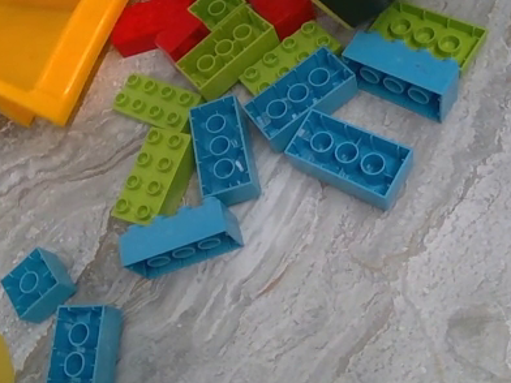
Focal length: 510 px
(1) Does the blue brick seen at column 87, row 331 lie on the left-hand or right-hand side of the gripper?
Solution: That's left.
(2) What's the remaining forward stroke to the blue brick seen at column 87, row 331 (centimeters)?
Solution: The blue brick seen at column 87, row 331 is 14.7 cm ahead.
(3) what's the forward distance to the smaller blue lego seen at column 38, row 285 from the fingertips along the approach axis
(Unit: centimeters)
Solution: Approx. 17.6 cm.
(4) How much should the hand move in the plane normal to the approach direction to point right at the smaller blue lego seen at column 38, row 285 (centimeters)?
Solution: It's 13.4 cm to the left and 12.3 cm down.
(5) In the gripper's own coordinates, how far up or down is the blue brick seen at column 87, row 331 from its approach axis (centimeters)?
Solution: For the arm to point straight at the blue brick seen at column 87, row 331, its up/down shift in the tool frame is 13.1 cm down.
